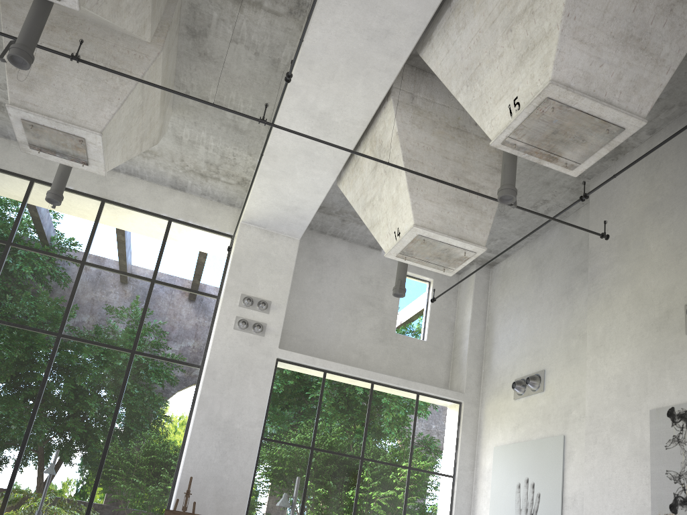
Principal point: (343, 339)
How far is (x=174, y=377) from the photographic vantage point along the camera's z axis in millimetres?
30151

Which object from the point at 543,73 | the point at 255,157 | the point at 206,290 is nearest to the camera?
the point at 543,73

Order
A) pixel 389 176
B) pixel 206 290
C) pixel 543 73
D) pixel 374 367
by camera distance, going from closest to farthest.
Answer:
pixel 543 73
pixel 389 176
pixel 374 367
pixel 206 290

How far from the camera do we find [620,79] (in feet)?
19.4

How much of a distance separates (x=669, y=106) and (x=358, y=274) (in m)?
7.59

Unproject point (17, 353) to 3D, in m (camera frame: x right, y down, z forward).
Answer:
(-12.17, 0.53, 22.01)

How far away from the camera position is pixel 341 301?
47.5 feet

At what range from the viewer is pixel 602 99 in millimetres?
5953

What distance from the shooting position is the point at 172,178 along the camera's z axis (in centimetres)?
1345

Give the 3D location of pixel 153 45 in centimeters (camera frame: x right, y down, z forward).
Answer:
(-263, -406, 814)

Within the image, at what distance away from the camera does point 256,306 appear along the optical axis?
42.3ft

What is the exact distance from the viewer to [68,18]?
7.84 metres

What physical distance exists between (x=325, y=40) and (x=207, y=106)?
361cm

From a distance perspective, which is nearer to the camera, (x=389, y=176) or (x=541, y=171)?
(x=389, y=176)

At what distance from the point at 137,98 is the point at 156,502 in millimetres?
18710

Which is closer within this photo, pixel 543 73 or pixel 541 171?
pixel 543 73

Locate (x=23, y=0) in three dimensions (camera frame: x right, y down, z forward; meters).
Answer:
(-4.19, -4.44, 7.71)

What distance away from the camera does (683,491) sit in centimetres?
762

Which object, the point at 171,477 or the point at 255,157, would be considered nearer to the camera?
the point at 255,157

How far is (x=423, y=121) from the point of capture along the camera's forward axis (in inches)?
355

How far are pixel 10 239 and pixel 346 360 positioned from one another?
25.4ft

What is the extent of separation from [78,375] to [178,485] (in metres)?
14.0

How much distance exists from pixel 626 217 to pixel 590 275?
114 cm
